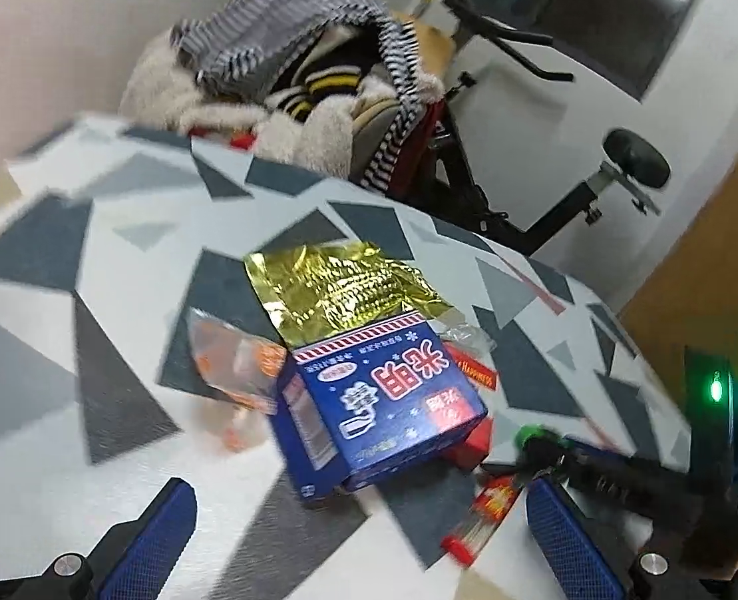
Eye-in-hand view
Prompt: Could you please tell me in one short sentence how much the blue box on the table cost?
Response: I'm sorry, but I can't tell the price of the box from the photo.

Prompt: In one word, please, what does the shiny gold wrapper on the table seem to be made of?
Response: Foil

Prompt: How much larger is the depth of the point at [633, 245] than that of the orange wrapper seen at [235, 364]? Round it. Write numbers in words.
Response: Ninety-two centimetres

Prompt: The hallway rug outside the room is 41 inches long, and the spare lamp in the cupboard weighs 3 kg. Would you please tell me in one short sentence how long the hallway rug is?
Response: The hallway rug is 41 inches long.

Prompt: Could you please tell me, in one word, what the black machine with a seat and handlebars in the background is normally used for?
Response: Exercise

